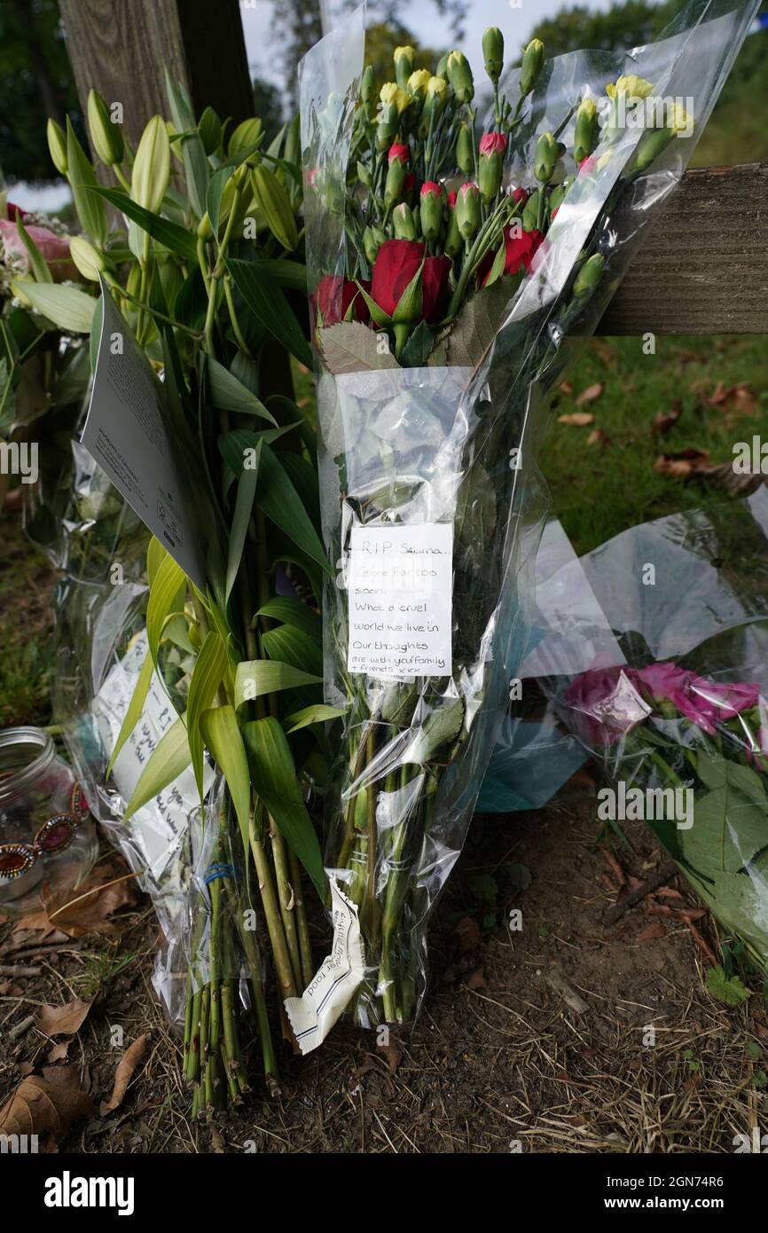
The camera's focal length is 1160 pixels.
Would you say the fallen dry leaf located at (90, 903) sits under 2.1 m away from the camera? Yes.
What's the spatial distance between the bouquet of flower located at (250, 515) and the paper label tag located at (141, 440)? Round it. 0.10 m.
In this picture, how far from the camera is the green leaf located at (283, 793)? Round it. 0.70 m.
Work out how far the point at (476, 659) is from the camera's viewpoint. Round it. 0.68 m.
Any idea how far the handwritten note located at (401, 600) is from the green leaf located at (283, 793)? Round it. 0.14 m.
